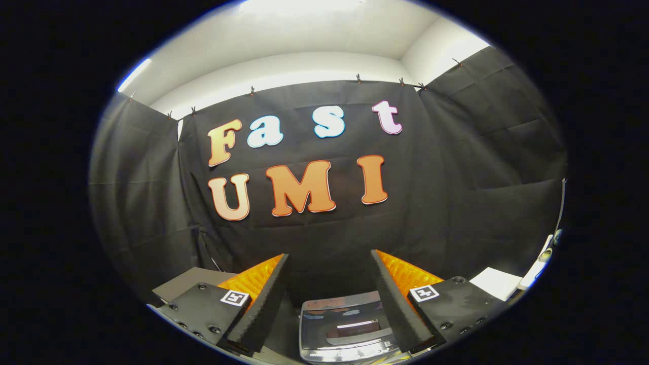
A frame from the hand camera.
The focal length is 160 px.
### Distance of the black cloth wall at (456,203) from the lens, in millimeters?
roughly 867 mm

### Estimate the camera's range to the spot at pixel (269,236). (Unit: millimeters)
roughly 872 mm

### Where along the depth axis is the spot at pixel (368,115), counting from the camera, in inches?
roughly 37.5 in

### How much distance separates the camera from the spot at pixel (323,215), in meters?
roughly 0.892 m

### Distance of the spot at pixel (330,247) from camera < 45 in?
yes

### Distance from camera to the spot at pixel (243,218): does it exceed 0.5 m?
yes

